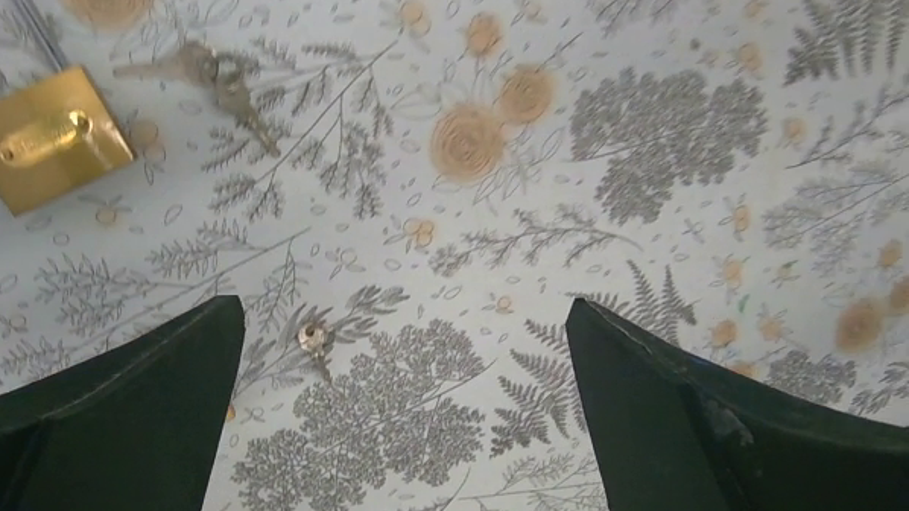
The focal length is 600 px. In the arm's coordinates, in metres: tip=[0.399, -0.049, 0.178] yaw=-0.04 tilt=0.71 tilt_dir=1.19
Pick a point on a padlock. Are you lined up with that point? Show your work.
Padlock: pixel (43, 142)
Going straight down, the gripper lands at: (322, 210)
Offset right in the picture: about -0.119 m
Offset up in the picture: about 0.037 m
Picture right, in the arm's axes = (cos(yaw), sin(yaw)) = (cos(-0.04), sin(-0.04)) = (0.999, -0.040)
Picture up, in the arm's axes = (-sin(yaw), cos(yaw)) = (0.040, 0.999)
Move = offset right * picture right + offset up * picture up = -0.119 * (0.999, -0.040) + 0.037 * (0.040, 0.999) = (-0.117, 0.042) m
Goal = tip + move = (0.399, -0.049) + (-0.117, 0.042) = (0.282, -0.007) m
Length of the move = sqrt((-0.117)^2 + 0.042^2) = 0.124 m
Lined up (within 0.02 m)? 0.124 >= 0.02, so no
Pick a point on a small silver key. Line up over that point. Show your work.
Small silver key: pixel (195, 63)
Going straight down, the gripper lands at: (322, 210)
Offset right in the picture: about -0.056 m
Offset up in the picture: about 0.071 m
Picture right, in the arm's axes = (cos(yaw), sin(yaw)) = (cos(-0.04), sin(-0.04)) = (0.999, -0.040)
Picture up, in the arm's axes = (-sin(yaw), cos(yaw)) = (0.040, 0.999)
Move = offset right * picture right + offset up * picture up = -0.056 * (0.999, -0.040) + 0.071 * (0.040, 0.999) = (-0.053, 0.073) m
Goal = tip + move = (0.399, -0.049) + (-0.053, 0.073) = (0.346, 0.024) m
Length of the move = sqrt((-0.053)^2 + 0.073^2) = 0.090 m
Lined up to begin with (within 0.02 m)? 0.090 >= 0.02, so no
